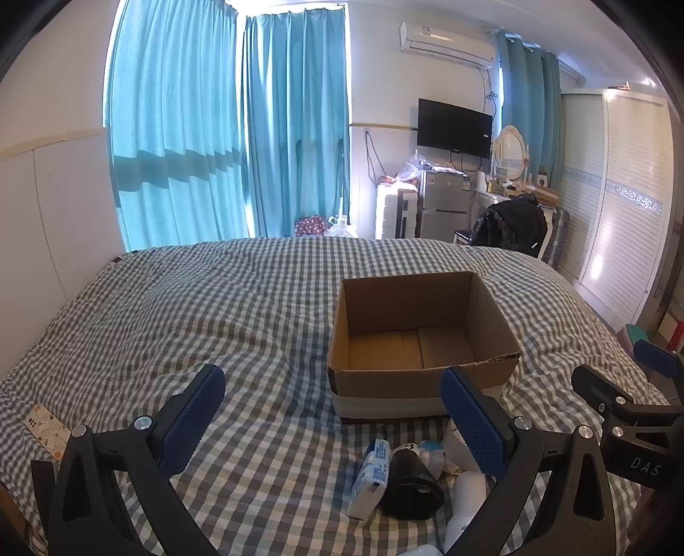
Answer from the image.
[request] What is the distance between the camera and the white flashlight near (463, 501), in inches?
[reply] It's roughly 6.4 in from the lens.
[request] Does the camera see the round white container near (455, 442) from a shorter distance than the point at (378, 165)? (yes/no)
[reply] yes
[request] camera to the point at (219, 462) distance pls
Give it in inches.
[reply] Somewhere near 7.3 in.
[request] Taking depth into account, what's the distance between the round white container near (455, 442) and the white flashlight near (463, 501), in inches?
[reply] Straight line: 2.5 in.
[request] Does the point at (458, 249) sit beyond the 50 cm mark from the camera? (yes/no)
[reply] yes
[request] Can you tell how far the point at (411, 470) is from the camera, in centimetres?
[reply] Depth: 19.1 cm.
